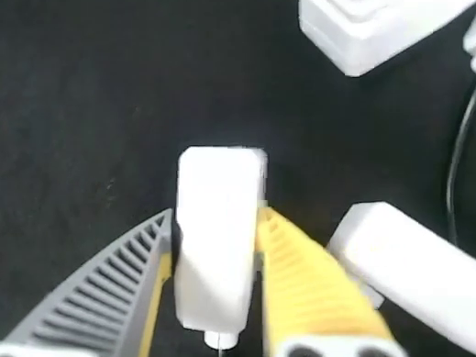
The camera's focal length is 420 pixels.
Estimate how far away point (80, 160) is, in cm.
13.2
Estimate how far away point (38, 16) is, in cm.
13.2
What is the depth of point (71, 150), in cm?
13.2
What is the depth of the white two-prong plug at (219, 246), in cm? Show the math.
True span: about 2.0 cm
Endpoints: (180, 244), (254, 249)
Span in pixels = sqrt((254 - 180)^2 + (249 - 244)^2) = 74 px
Distance from the camera = focal length * true span / span in pixels = 420 * 2.0 / 74 = 11.4 cm
